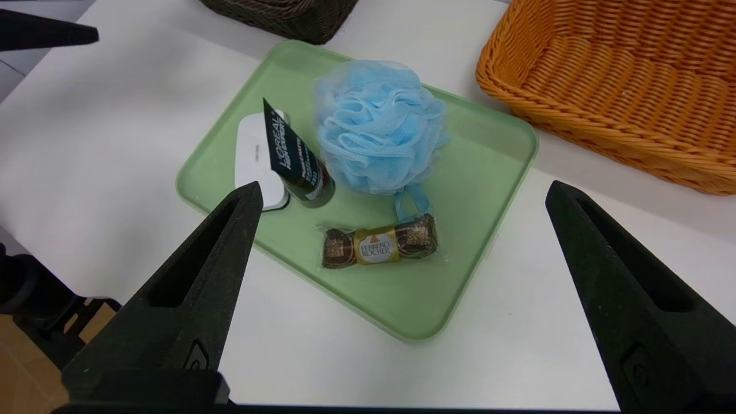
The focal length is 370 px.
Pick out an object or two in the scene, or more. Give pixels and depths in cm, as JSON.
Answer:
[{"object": "chocolate pack", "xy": [376, 246], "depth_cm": 36.4}]

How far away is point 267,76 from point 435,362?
0.427 m

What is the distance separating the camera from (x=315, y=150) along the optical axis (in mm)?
463

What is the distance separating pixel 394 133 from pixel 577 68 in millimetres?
242

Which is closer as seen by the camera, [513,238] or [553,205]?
[553,205]

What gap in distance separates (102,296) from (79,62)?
1.404 feet

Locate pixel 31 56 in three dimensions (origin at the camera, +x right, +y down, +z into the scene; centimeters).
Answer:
(-60.5, -27.3, 66.1)

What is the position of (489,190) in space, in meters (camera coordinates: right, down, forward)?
(0.127, -0.021, 0.401)

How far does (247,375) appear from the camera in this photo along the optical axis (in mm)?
384

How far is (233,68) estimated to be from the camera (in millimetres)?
550

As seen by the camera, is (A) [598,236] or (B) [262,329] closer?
(A) [598,236]

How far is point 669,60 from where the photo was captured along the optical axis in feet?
1.305

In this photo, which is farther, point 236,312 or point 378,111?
point 236,312

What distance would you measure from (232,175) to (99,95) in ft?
1.022

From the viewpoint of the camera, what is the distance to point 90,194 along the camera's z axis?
0.520 meters

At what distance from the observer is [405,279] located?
38.4 cm

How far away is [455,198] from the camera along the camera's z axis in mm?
405

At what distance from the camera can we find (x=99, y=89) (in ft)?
1.949
